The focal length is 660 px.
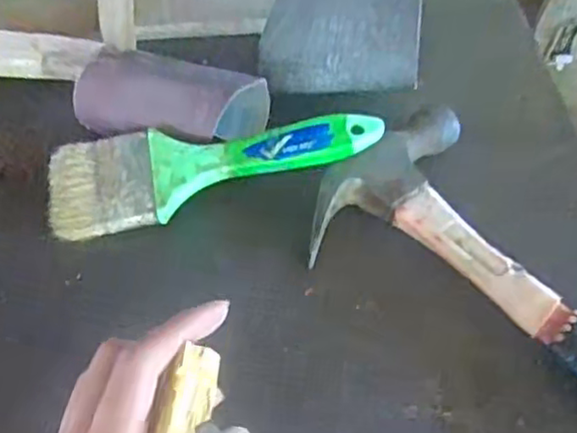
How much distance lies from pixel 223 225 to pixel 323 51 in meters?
0.13

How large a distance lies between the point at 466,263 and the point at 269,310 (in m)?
0.11

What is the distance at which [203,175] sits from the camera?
0.39 m

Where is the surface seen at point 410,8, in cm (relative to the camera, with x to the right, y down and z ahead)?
(6.8, -12.2, 44.8)

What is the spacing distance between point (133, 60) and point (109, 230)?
12.4cm

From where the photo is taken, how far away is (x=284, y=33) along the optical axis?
1.516 ft

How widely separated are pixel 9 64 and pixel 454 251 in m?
0.30

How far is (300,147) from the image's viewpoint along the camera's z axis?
0.39 m

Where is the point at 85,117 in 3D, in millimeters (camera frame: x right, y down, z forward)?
(-132, -63, 423)

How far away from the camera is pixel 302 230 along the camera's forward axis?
1.274ft

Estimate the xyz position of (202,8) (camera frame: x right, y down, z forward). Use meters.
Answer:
(-0.071, -0.155, 0.534)

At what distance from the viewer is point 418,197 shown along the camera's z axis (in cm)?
39.4

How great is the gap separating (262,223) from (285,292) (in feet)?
0.14

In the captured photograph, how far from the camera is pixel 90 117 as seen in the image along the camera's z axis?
0.42m

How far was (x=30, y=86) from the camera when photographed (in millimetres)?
452

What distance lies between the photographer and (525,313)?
13.94 inches

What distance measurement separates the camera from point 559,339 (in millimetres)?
345
